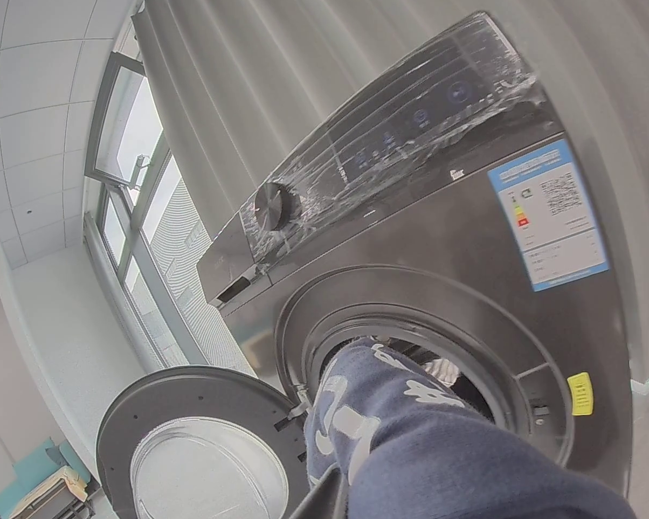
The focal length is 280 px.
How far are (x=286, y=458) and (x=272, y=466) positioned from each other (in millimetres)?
29

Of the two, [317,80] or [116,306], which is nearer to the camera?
[317,80]

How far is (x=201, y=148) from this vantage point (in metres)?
1.25

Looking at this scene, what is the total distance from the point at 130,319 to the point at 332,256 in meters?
3.91

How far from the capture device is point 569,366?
18.3 centimetres

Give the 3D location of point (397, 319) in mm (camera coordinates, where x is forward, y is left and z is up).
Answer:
(300, -81, -67)

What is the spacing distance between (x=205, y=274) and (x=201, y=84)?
3.596ft

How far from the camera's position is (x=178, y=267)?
2406 mm

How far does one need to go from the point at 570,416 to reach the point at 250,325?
483 millimetres

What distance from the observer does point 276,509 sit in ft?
1.23

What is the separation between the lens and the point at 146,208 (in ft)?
7.74

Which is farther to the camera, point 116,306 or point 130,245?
point 116,306

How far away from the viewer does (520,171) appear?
18.4 cm

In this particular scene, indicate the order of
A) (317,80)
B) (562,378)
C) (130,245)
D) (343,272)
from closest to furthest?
(562,378), (343,272), (317,80), (130,245)

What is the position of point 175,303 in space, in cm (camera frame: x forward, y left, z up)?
(261.7, 148.3, -38.6)

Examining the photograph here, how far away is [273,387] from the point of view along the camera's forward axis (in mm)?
465

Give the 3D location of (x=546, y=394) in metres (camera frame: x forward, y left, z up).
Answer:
(0.204, -0.223, -0.129)

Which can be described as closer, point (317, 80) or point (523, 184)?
point (523, 184)

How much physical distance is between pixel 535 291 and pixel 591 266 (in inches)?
2.02

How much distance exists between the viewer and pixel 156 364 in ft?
10.67

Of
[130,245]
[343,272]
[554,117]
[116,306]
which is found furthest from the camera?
[116,306]

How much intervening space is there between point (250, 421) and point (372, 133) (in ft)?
1.50

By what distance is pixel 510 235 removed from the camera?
0.656 feet
